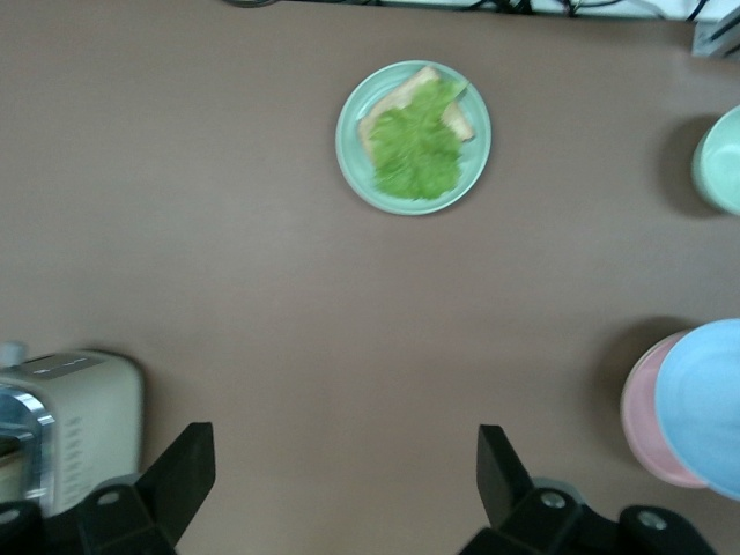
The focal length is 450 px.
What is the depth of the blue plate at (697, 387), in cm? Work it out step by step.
Real size ≈ 15.6 cm
Edges: (697, 328), (697, 475)
Size in the image = 475 - 328 = 147 px
Depth = focal length × real size / size in the image = 450 × 15.6 / 147 = 47.8 cm
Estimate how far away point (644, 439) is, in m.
0.547
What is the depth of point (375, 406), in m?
0.628
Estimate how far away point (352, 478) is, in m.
0.636
